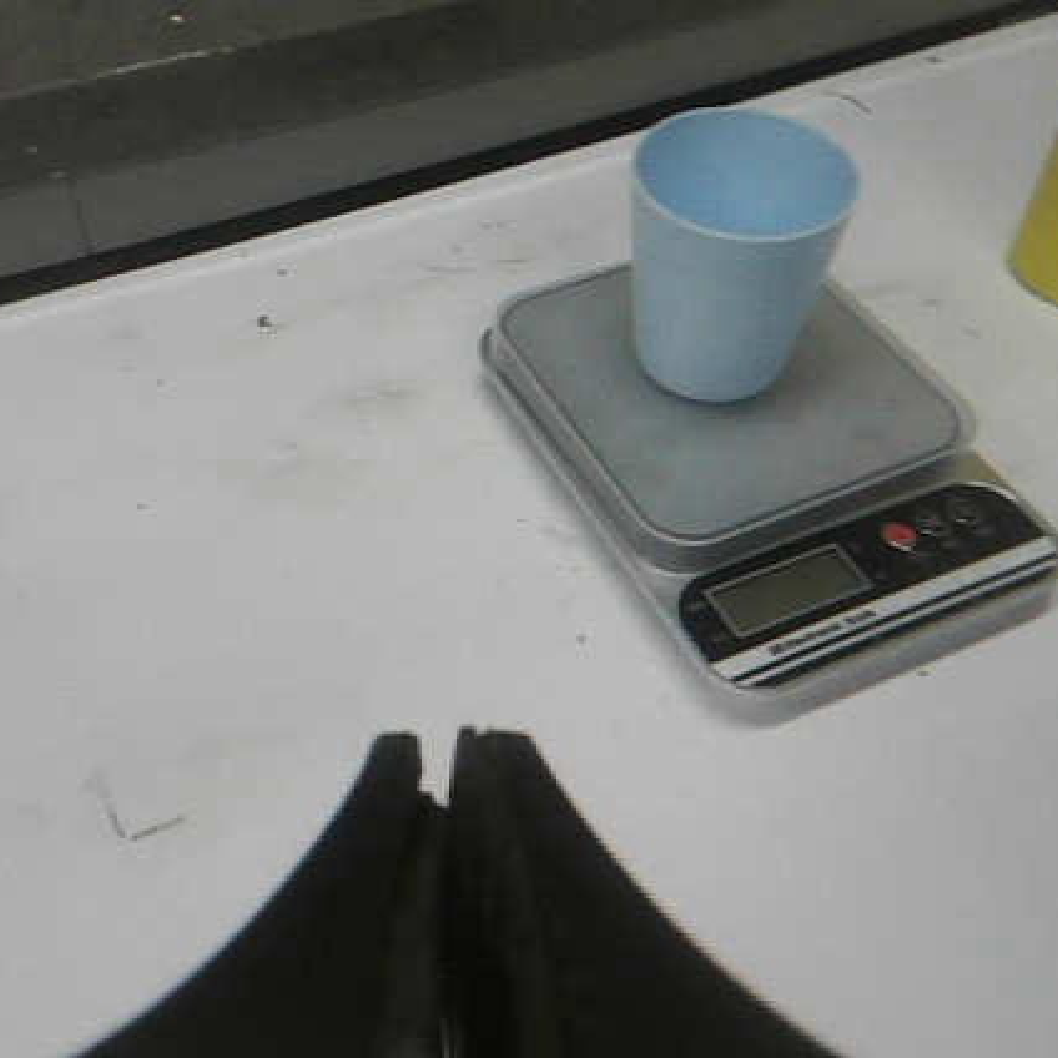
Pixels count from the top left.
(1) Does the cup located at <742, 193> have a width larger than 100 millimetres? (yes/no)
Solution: no
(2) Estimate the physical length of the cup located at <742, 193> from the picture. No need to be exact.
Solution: The real-world length of the cup located at <742, 193> comes to approximately 99 millimetres.
